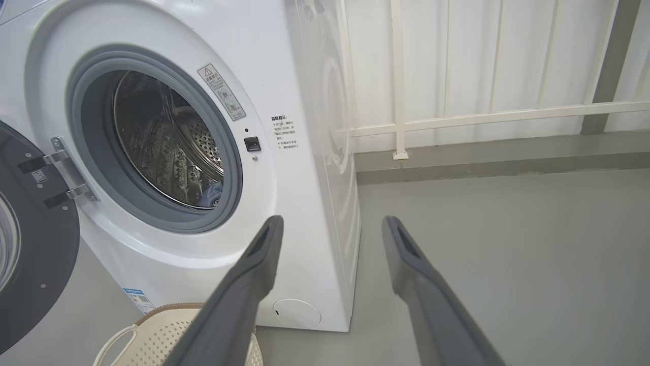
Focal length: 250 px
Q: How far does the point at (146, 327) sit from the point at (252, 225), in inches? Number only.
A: 13.3
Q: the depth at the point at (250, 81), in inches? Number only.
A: 12.1
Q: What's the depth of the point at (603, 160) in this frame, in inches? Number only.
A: 34.6
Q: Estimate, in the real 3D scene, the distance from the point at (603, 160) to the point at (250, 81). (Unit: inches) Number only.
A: 49.7
